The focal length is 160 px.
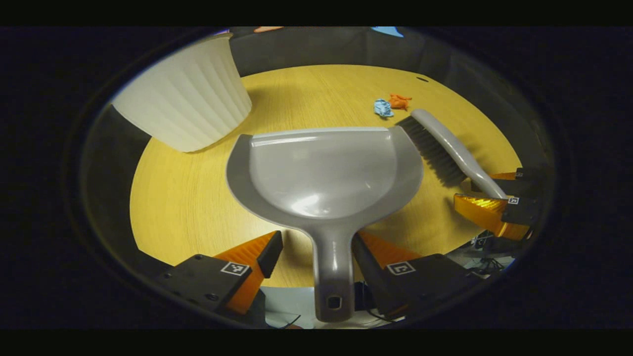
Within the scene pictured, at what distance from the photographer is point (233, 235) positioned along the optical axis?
0.490 ft

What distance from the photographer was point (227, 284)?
5.0cm

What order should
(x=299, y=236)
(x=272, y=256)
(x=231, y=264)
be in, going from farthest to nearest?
(x=299, y=236) > (x=272, y=256) > (x=231, y=264)

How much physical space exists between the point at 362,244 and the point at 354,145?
0.12m

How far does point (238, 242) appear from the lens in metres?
0.14

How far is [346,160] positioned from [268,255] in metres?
0.14

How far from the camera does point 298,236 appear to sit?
14.9cm

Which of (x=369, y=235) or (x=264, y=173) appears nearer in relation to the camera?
(x=369, y=235)

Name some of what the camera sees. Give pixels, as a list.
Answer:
- white ribbed garbage bin [190,99]
- dustpan [324,173]

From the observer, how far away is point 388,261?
0.254 feet

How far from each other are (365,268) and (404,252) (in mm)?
30

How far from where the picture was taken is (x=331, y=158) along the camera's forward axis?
0.580 ft

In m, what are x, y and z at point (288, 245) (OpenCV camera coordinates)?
(-0.029, 0.077, 0.145)

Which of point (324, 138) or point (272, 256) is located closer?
point (272, 256)

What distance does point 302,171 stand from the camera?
6.82 inches

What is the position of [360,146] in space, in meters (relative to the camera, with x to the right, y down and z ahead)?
(0.053, -0.045, 0.179)

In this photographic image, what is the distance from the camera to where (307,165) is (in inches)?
6.90
